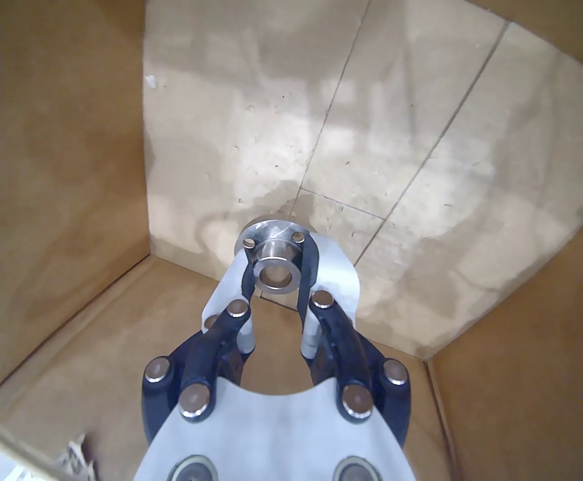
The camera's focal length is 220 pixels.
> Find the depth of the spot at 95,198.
13.5 centimeters
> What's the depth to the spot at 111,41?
10.4 centimeters
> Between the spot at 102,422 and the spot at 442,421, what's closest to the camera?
the spot at 102,422
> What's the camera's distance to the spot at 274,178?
15.2 centimeters
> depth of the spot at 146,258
20.8 centimeters
